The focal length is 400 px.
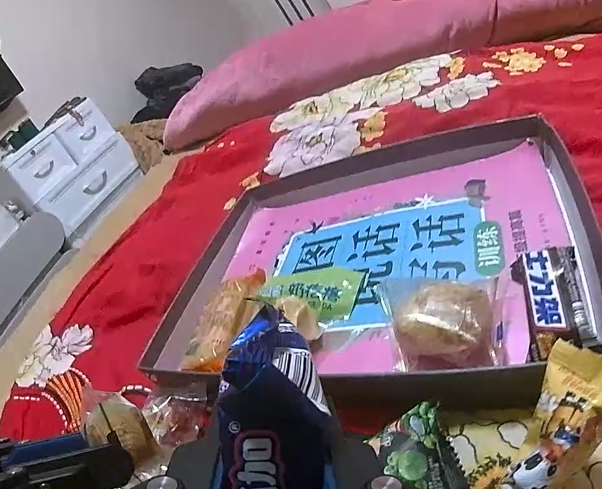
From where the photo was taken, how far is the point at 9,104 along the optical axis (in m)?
1.493

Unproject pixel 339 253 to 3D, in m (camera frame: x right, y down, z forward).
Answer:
(0.030, 0.007, 0.309)

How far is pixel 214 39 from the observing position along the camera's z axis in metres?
2.881

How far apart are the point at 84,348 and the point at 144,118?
6.531 ft

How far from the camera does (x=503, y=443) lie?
143mm

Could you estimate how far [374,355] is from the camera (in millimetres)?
219

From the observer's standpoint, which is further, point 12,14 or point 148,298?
point 12,14

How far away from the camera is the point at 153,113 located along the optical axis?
2.118 meters

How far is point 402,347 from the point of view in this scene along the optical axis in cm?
19.4

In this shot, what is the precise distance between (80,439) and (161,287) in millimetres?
271

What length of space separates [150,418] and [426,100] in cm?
40.0

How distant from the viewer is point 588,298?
0.172 metres

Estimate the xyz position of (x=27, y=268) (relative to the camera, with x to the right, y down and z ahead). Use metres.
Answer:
(-0.979, 0.053, 1.195)

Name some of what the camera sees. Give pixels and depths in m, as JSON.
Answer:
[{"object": "glossy blue packet", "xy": [273, 456], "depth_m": 0.081}]

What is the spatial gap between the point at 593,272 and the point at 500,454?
0.362 ft

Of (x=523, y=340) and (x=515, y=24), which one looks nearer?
(x=523, y=340)

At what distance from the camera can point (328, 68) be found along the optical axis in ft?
2.168

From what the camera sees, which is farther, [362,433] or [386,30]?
[386,30]
